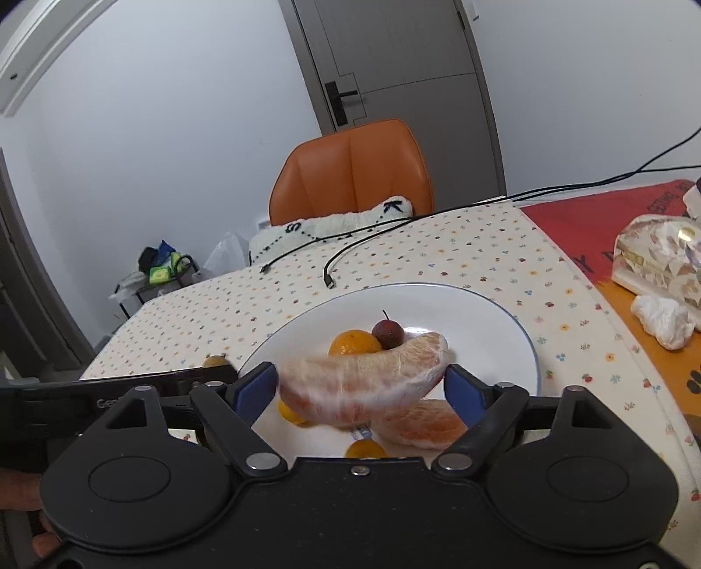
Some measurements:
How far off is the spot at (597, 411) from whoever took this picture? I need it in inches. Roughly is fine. Depth: 3 in.
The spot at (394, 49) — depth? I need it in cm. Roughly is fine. Close to 127 cm.
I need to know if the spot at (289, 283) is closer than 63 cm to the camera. yes
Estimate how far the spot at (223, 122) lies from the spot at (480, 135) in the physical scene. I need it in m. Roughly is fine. roughly 1.34 m
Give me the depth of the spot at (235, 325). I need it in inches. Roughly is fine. Depth: 15 in.
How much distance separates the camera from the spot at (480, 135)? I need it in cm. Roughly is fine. That's 148 cm.
